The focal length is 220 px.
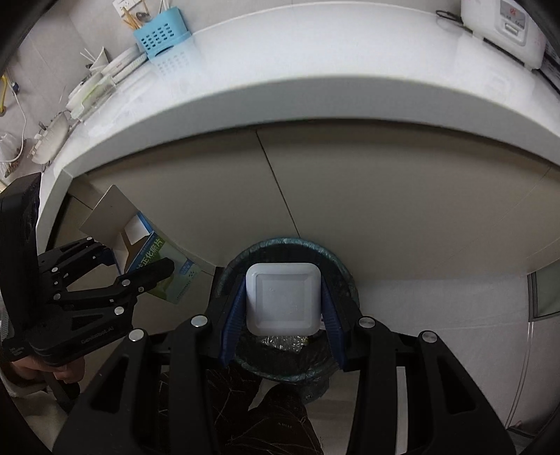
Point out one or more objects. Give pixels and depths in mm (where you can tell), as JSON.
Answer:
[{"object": "black mesh bin", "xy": [345, 277]}, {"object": "white square-bottomed plastic bottle", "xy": [282, 298], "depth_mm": 106}]

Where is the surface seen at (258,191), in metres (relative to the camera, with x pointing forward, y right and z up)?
(0.293, -0.037, 0.051)

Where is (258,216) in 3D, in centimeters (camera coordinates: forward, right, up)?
(36.4, -4.6, 2.1)

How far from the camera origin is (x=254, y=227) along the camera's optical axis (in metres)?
0.411

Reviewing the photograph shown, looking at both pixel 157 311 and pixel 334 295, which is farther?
pixel 157 311

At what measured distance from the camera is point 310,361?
13.95 inches

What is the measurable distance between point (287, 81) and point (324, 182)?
144mm

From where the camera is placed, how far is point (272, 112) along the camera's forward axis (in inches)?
5.81

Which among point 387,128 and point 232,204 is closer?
point 387,128

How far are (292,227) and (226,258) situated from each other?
388 mm

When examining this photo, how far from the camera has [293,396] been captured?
0.565 meters

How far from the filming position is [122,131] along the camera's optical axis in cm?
16.8

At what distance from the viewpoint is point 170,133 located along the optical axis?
173 millimetres

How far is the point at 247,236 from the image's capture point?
0.464 metres

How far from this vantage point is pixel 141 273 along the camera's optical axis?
13.2 cm

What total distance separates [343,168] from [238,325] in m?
0.192

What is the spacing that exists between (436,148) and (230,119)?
193mm

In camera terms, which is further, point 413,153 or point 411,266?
point 411,266
